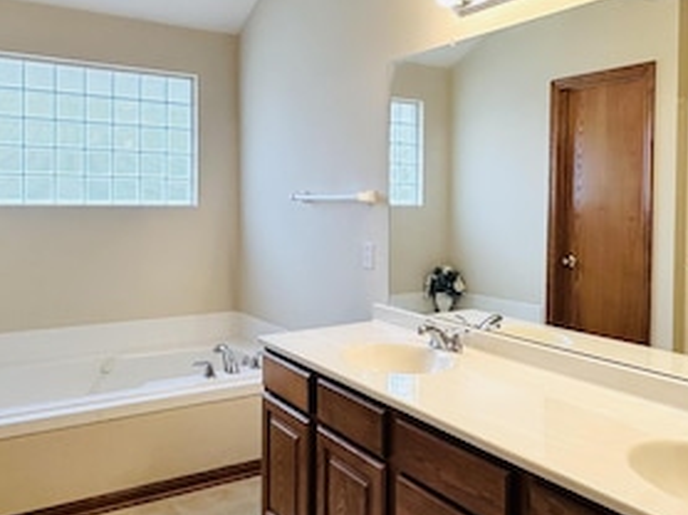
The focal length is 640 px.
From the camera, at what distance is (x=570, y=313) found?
1951 millimetres

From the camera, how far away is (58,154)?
3789 mm

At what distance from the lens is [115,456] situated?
2828 mm

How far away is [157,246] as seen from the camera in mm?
4033

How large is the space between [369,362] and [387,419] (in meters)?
0.53

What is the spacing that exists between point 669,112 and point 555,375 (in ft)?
2.64

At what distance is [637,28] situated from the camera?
1.69m

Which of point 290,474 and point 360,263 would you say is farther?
point 360,263

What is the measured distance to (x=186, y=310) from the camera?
4.15m

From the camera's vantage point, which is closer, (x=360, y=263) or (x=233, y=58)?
(x=360, y=263)

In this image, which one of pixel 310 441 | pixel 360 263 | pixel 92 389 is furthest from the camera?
pixel 92 389

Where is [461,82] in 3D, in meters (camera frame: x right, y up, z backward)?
(0.44, 0.65, -2.29)

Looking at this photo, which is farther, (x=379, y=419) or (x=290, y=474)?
(x=290, y=474)

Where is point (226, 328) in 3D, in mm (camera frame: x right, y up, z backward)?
(-761, -443, -4258)

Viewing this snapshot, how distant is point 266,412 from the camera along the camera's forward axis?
93.1 inches

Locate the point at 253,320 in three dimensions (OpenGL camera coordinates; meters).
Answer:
(-0.56, -0.38, -4.08)

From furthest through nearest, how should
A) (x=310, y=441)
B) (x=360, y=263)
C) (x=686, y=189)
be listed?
(x=360, y=263) → (x=310, y=441) → (x=686, y=189)

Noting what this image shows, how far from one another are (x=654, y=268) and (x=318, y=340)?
118 centimetres

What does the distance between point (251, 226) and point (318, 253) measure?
35.6 inches

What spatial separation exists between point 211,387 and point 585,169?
1.99 m

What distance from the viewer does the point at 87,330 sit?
151 inches

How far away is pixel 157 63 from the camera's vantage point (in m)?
3.93

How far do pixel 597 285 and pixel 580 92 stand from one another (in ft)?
1.91
